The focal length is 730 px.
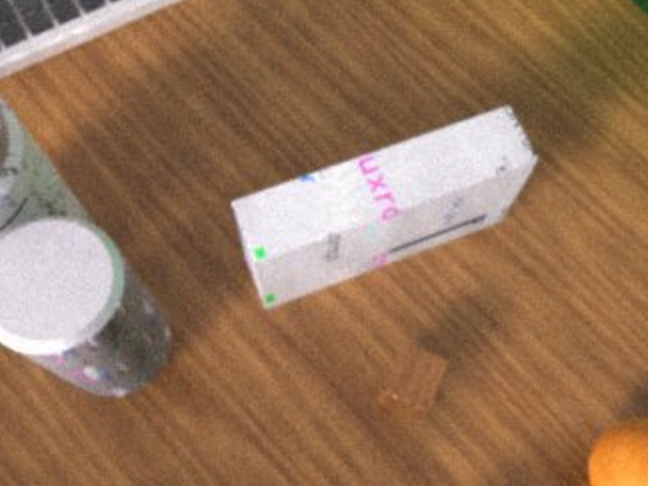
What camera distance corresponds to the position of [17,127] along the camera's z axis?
13.62 inches

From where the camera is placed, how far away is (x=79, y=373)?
36.3 centimetres

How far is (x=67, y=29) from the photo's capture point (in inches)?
20.09

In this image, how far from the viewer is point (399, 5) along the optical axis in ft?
1.769

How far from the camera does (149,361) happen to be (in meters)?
0.406

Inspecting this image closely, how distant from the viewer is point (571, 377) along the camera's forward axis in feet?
1.439

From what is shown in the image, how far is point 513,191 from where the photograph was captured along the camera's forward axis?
428mm
